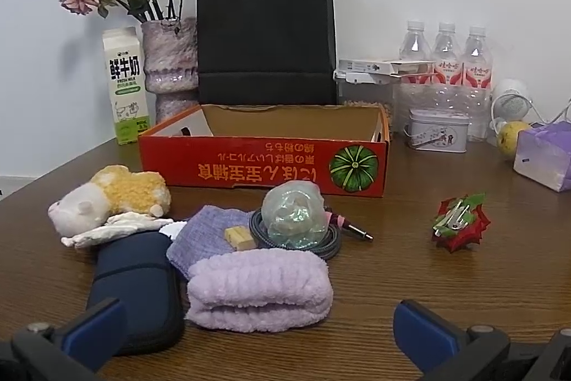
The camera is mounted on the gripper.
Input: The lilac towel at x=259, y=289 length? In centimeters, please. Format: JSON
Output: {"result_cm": 9.8}
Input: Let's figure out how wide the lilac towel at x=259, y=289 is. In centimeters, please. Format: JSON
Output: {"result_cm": 5.8}
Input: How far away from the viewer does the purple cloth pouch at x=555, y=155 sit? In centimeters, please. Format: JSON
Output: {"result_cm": 47.2}
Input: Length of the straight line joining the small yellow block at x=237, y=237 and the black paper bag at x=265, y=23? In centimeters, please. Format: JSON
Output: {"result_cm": 46.2}
